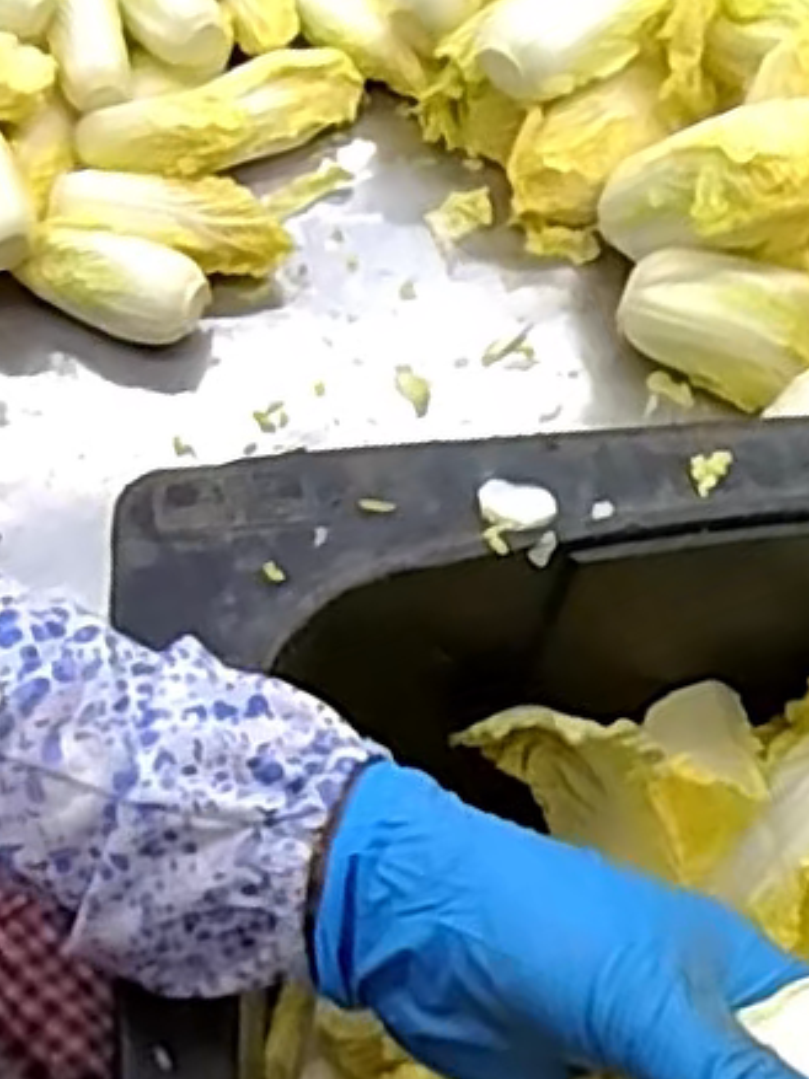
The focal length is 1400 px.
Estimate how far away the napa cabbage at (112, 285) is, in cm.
73.1
